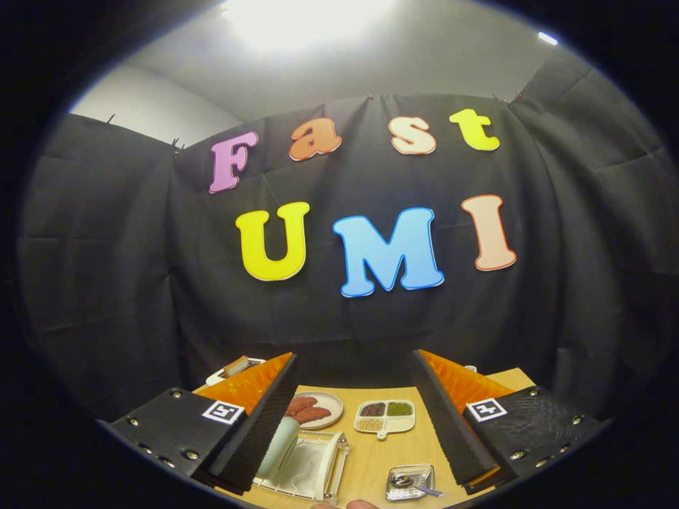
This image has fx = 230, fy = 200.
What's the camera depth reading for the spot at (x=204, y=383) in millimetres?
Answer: 842 millimetres
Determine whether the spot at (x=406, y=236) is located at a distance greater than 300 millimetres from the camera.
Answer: Yes
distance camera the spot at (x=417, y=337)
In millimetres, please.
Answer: 694 millimetres
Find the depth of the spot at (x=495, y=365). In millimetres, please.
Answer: 620 millimetres
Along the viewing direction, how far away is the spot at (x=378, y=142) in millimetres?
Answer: 749 millimetres
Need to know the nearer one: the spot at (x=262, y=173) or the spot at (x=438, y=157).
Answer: The spot at (x=438, y=157)
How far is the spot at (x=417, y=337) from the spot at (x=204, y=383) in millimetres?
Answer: 1056 millimetres
